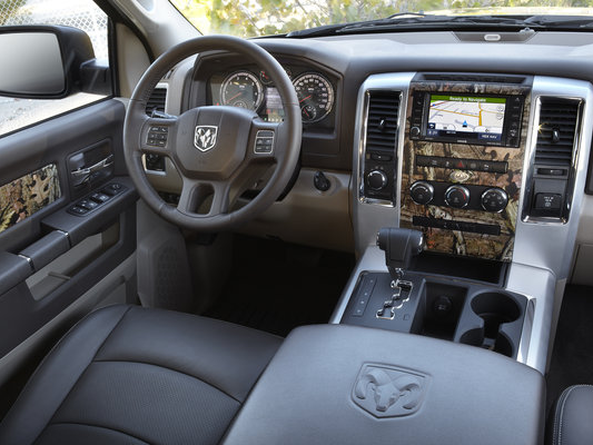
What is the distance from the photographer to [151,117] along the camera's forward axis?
1698mm

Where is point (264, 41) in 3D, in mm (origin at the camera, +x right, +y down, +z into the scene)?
(-111, -622, 2001)

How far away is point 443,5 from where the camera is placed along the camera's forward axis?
200 cm

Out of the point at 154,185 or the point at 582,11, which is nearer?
the point at 582,11

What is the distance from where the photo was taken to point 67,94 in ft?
6.68

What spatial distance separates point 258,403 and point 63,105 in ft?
4.54

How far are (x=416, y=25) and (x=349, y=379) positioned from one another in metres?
1.37

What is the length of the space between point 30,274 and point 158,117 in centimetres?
57

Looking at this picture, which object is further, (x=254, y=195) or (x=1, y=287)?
(x=254, y=195)

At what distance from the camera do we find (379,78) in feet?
5.78

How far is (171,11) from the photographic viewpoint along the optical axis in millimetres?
2185

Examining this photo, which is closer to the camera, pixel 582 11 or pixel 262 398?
pixel 262 398

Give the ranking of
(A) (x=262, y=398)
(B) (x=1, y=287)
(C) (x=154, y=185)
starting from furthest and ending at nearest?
(C) (x=154, y=185)
(B) (x=1, y=287)
(A) (x=262, y=398)

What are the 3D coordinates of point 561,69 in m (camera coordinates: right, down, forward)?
(0.73, -0.42, 1.62)

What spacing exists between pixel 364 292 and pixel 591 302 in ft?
3.77

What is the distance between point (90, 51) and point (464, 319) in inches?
62.7

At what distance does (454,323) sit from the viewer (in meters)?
1.75

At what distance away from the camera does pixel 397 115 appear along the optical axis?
1.72m

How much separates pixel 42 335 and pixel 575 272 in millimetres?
1700

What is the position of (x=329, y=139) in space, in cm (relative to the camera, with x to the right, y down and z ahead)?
(11, -28, 196)

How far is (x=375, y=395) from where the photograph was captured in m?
1.04

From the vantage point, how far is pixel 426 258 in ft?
6.25

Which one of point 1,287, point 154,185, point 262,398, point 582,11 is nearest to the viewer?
point 262,398
